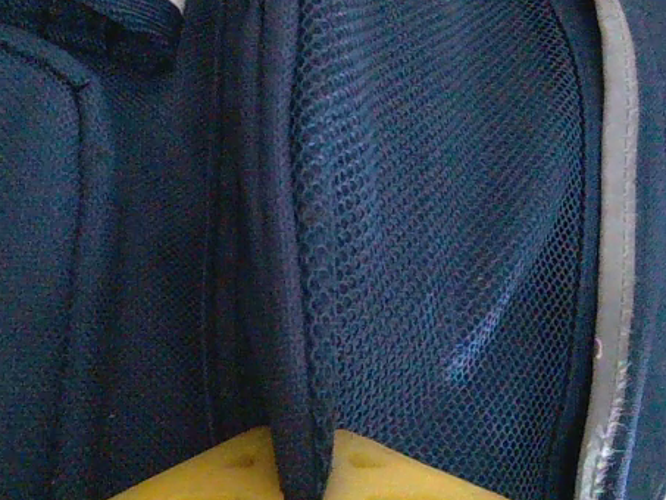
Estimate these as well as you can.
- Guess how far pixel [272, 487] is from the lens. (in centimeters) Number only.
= 7.2
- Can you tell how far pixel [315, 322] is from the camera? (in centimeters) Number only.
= 7.6
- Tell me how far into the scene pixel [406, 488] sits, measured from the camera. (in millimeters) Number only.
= 73
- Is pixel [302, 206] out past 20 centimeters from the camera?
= no
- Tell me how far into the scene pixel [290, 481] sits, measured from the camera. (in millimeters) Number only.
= 71
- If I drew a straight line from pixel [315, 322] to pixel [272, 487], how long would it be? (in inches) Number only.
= 0.8
